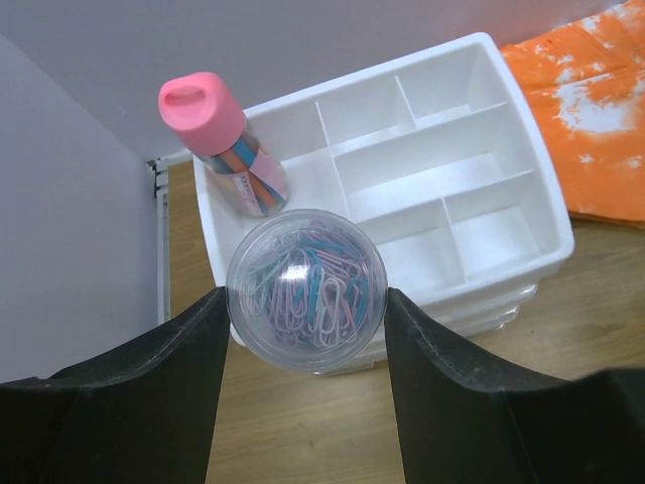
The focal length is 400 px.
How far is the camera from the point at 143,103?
573 mm

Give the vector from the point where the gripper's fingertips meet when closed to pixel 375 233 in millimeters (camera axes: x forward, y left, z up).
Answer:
(134, -42, 28)

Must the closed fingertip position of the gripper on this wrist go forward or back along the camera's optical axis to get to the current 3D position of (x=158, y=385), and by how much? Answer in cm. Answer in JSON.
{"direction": "back", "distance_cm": 7.0}

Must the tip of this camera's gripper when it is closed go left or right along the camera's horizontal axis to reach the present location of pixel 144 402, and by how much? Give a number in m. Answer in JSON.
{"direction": "left", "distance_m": 0.027}

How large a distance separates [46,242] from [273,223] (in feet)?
1.309

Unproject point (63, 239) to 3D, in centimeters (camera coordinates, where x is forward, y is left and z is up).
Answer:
(46.2, 30.9, 0.9)

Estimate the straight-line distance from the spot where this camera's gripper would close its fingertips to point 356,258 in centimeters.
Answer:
2.3

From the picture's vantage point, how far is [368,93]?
0.298 metres

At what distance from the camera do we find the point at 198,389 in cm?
10.3

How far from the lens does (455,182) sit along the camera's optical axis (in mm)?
310

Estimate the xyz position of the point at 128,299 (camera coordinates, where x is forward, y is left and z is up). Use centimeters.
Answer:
(54.7, 27.4, -7.4)

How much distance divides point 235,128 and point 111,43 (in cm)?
36.8

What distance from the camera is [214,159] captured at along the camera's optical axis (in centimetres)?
25.4

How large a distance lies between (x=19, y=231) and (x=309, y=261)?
0.402 m

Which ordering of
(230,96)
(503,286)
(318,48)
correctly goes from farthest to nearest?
(318,48), (503,286), (230,96)

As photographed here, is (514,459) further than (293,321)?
No

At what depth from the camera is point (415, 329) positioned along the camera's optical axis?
0.331 feet

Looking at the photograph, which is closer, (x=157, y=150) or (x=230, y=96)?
(x=230, y=96)

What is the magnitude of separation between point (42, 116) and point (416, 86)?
0.453 metres

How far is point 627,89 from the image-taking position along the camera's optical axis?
0.473 meters

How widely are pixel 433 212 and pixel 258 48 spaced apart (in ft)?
1.270

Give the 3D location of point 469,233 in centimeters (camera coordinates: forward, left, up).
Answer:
(29.0, -10.6, 1.0)

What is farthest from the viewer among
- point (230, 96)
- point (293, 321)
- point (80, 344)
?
point (80, 344)

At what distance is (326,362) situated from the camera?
0.149 metres

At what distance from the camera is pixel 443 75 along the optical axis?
296 millimetres

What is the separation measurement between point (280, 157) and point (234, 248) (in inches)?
3.77

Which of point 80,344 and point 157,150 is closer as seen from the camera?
point 80,344
